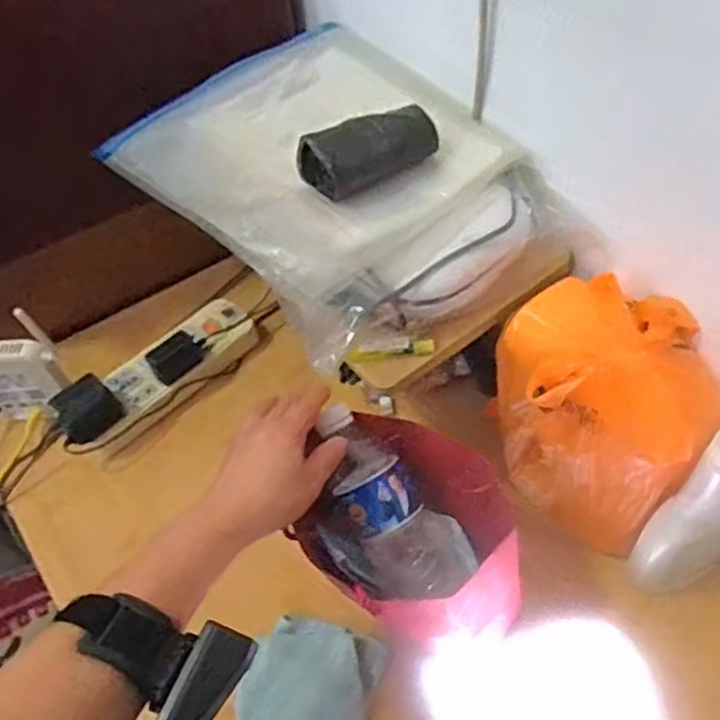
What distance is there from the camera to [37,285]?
0.898 m

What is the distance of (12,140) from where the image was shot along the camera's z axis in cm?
79.7

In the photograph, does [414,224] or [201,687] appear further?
[414,224]

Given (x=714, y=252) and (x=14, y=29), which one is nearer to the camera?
(x=714, y=252)

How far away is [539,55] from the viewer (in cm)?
55.8

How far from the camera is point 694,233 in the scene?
56.8cm

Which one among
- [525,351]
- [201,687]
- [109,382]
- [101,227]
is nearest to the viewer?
[201,687]

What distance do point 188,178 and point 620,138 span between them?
398mm

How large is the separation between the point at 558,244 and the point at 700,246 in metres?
0.123

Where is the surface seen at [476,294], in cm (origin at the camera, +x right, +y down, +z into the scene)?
(10.1, -5.5, 56.9)

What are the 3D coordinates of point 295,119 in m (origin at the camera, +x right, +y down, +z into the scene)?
(-0.061, -0.237, 0.698)

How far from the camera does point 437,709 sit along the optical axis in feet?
1.722

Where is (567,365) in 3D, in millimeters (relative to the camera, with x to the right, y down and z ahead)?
(169, 4, 526)

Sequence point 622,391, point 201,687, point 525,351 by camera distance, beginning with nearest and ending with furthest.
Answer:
point 201,687, point 622,391, point 525,351

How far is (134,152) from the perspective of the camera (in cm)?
67.9

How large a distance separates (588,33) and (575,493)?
381 millimetres

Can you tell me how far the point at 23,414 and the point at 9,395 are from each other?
0.099 feet

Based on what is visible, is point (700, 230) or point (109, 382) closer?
point (700, 230)

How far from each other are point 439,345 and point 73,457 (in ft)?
1.405

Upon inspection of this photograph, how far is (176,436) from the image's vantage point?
0.821 metres

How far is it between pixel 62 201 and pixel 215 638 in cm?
65.6

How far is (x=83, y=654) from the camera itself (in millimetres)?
356

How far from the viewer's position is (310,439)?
53.6 centimetres
